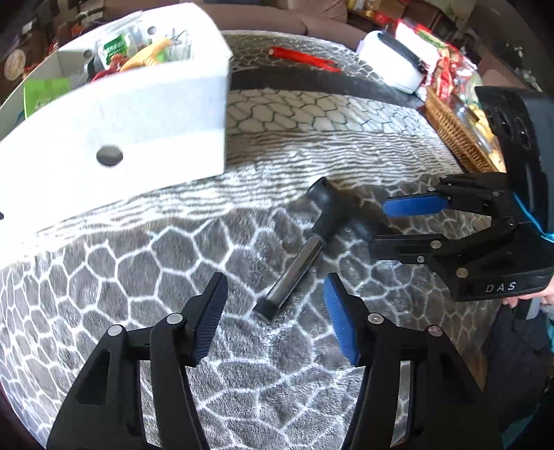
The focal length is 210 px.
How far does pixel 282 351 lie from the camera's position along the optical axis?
12.3 cm

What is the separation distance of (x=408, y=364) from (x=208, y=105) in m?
0.245

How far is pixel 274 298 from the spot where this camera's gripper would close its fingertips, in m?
0.015

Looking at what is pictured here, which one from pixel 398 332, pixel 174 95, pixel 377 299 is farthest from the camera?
pixel 377 299

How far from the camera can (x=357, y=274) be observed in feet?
0.522

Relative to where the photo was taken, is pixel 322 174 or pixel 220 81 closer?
pixel 220 81

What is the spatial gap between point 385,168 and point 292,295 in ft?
0.627

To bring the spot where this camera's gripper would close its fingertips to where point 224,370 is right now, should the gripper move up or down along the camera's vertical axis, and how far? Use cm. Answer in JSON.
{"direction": "down", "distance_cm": 6.0}

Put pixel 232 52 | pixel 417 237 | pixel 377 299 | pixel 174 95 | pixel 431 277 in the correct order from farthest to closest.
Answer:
pixel 232 52 → pixel 431 277 → pixel 377 299 → pixel 417 237 → pixel 174 95

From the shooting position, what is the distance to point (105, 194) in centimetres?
12.5

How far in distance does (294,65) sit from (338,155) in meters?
0.246

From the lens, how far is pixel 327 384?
0.381 feet

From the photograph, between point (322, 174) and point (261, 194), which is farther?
point (322, 174)

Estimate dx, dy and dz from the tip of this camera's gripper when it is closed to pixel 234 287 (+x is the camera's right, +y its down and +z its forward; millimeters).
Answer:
(-27, 8, 6)

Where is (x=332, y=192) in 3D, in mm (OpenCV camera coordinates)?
(47, -26, 173)

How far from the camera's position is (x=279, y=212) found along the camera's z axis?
0.170 meters

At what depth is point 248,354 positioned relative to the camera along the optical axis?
118mm

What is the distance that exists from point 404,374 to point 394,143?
11.56 inches

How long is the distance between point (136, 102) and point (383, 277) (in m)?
0.214

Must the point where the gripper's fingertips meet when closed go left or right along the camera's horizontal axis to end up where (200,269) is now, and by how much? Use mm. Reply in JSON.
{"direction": "left", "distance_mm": 51}

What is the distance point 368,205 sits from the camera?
195mm

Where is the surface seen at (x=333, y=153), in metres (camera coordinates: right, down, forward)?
(0.063, -0.076, 0.218)

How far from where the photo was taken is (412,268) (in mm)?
173

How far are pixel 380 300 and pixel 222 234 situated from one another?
13.6cm

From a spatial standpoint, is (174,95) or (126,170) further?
(126,170)

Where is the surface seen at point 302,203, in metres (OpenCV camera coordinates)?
(0.022, -0.016, 0.179)

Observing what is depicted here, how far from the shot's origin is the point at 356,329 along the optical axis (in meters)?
0.071
